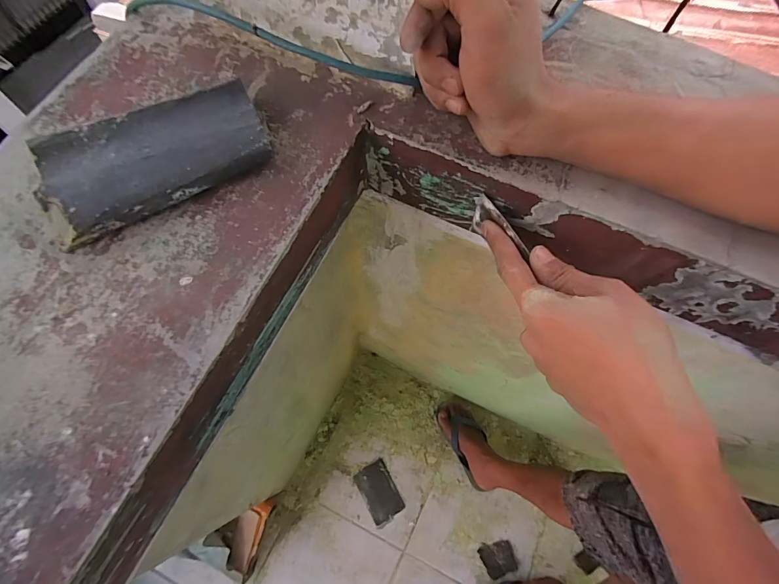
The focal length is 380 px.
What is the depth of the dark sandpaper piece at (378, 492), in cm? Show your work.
Edge pixels: (366, 465), (392, 519)
Actual size ≈ 16.0 cm
Apparent size = √((392 - 366)² + (519 - 465)²) = 60 px
Distance = focal length · actual size / apparent size = 380 · 16.0 / 60 = 101.3 cm
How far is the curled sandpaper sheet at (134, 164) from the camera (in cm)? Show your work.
Edge pixels: (36, 200), (254, 107)
Actual size ≈ 15.6 cm
Apparent size = √((254 - 36)² + (200 - 107)²) = 237 px
Distance = focal length · actual size / apparent size = 380 · 15.6 / 237 = 25.0 cm
